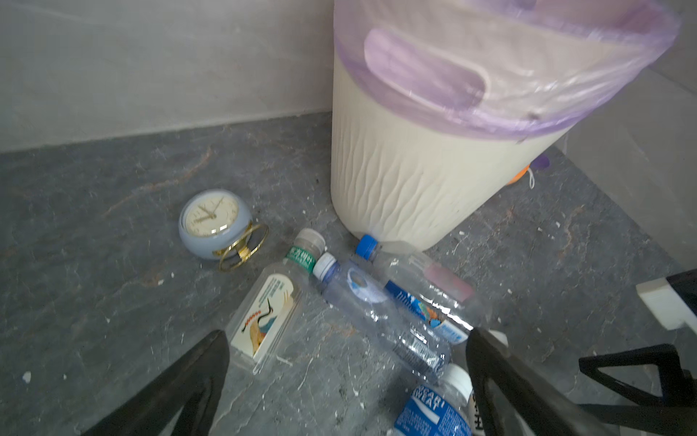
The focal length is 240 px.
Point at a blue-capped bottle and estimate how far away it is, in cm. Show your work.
Position in the image: (441, 298)
Edge pixels: (405, 305), (439, 263)
Span in pixels = sqrt((439 - 405)^2 + (305 - 263)^2) = 54 px
True span ≈ 6.6 cm
Depth = focal length * true span / span in pixels = 240 * 6.6 / 54 = 29.3 cm
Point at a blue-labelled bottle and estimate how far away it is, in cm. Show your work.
Position in the image: (352, 291)
Edge pixels: (365, 334), (393, 300)
Span in pixels = sqrt((393 - 365)^2 + (334 - 300)^2) = 44 px
True span ≈ 4.9 cm
Depth = focal length * true span / span in pixels = 240 * 4.9 / 44 = 26.7 cm
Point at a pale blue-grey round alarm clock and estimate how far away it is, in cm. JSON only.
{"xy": [216, 214], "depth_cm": 31.8}
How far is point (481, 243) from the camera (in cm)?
41.4
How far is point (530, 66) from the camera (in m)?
0.14
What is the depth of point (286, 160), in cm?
44.9
